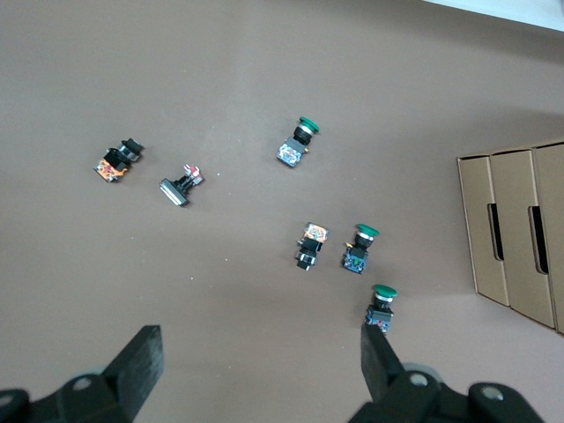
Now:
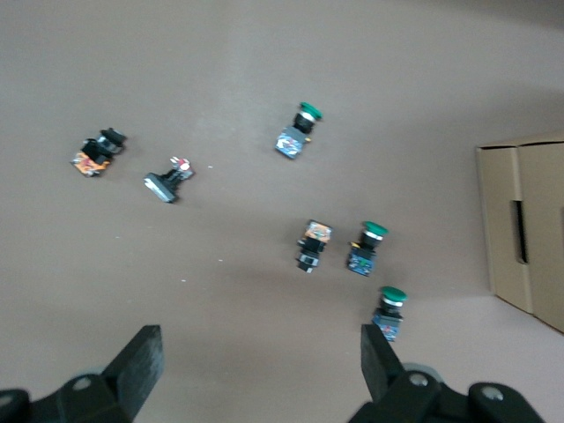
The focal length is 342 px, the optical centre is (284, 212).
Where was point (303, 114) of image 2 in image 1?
[302, 127]
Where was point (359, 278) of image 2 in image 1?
[354, 275]
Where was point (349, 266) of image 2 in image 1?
[344, 265]
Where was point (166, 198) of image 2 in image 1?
[179, 202]
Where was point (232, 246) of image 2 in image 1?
[237, 246]
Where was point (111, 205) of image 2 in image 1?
[128, 208]
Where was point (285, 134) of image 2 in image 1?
[286, 145]
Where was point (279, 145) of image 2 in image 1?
[281, 155]
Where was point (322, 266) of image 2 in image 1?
[319, 264]
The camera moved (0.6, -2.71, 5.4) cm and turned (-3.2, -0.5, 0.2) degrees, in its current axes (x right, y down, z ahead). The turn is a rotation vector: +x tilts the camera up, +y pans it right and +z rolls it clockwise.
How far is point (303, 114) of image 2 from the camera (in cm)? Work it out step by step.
In image 1: (302, 127)
Lens distortion: small
Corrected for the turn = (302, 127) rotated by (3.2, 0.5, -0.2) degrees = (305, 106)
Parallax in y = 106 - 114 = -8 px, too small to triangulate
Estimated depth: about 48.6 cm
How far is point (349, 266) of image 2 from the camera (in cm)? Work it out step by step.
In image 1: (344, 265)
Lens distortion: small
Corrected for the turn = (344, 265) rotated by (3.2, 0.5, -0.2) degrees = (347, 245)
Parallax in y = 245 - 266 = -21 px
Pixels from centre = 245 - 212 = 33 px
Depth = (focal length * move down - pixels from centre * move ahead) / parallax = (342 * (-2.71) - 33 * 5.4) / (-21) = (-926.82 - 178.2) / (-21) = -1105.02 / (-21) = 52.6 cm
